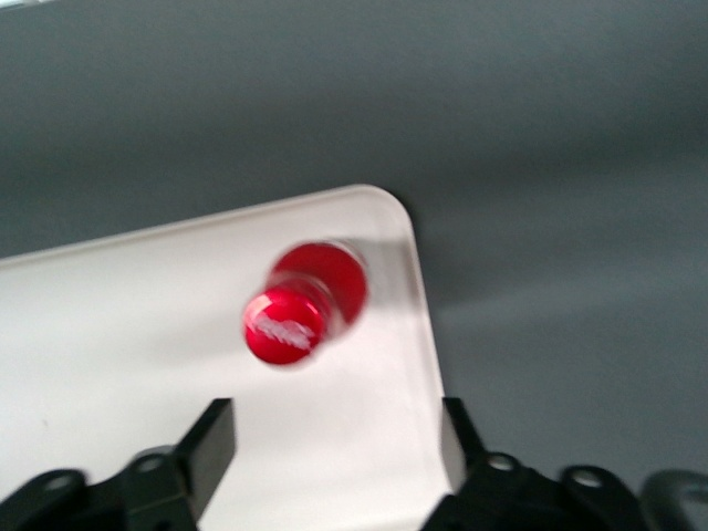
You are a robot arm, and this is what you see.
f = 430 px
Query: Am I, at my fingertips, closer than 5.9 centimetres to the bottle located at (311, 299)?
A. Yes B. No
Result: A. Yes
